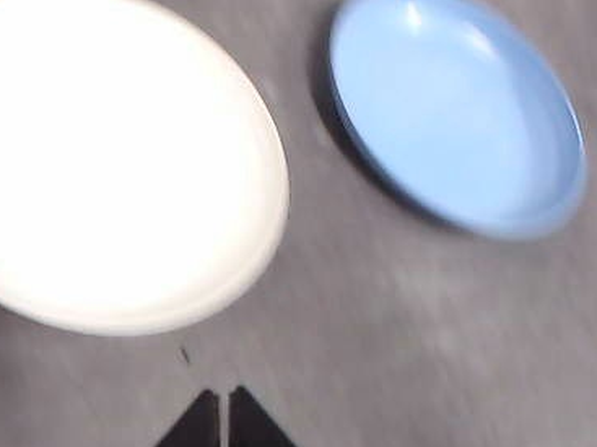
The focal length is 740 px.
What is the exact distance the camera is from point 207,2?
0.474 m

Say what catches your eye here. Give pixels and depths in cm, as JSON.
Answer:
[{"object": "white plate", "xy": [85, 153], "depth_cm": 38.0}, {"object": "blue plate", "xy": [457, 108], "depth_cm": 53.3}]

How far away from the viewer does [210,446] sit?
0.100 meters

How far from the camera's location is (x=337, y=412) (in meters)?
0.383

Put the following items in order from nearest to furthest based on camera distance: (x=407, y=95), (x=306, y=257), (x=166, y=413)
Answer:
(x=166, y=413)
(x=306, y=257)
(x=407, y=95)

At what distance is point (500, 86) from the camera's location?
1.852 ft

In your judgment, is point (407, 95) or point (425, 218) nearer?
point (425, 218)

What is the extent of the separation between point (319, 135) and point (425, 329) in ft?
0.441

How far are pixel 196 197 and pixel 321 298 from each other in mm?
89

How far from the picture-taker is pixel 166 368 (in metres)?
0.351

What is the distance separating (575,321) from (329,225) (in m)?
0.179

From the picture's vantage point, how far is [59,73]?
394 mm

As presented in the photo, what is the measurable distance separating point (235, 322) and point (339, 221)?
0.327 ft

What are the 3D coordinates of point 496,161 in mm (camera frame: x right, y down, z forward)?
(135, -42, 525)

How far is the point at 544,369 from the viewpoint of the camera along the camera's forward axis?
1.521ft

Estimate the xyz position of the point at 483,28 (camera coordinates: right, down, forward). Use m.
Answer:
(0.137, -0.146, 0.573)

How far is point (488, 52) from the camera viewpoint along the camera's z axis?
573 mm

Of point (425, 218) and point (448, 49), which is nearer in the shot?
point (425, 218)
